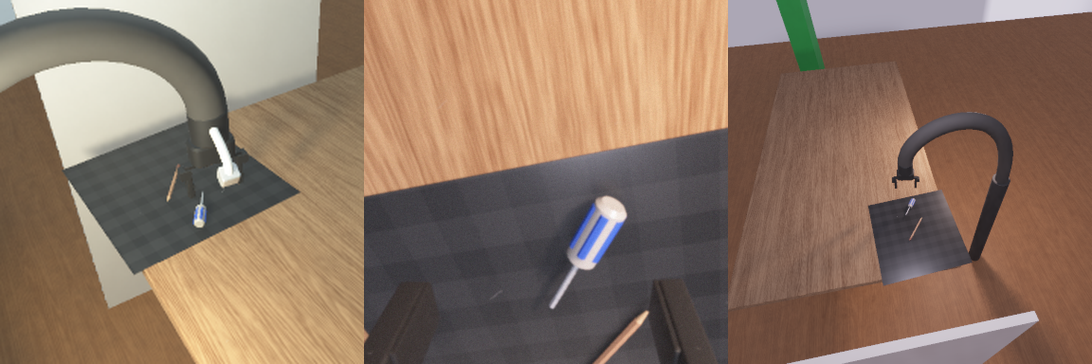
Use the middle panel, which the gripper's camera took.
- how far ahead of the gripper tips is the screwdriver @ (x=592, y=238) along its axis
- I'd say 7.5 centimetres.
- how far sideways is the screwdriver @ (x=592, y=238) from the tool tip
- That's 2.4 centimetres right.
- Which vertical way does the arm shift, in its camera's picture, to aim straight at the pencil @ (x=607, y=353)?
- Looks like down.
- Is the pencil @ (x=607, y=353) still farther away than 20 centimetres along the line the tool tip is pointing? (yes/no)
- No
- Looking at the image, how far left or right of the fingertips is the pencil @ (x=607, y=353)?
- Just about 4.1 centimetres right.
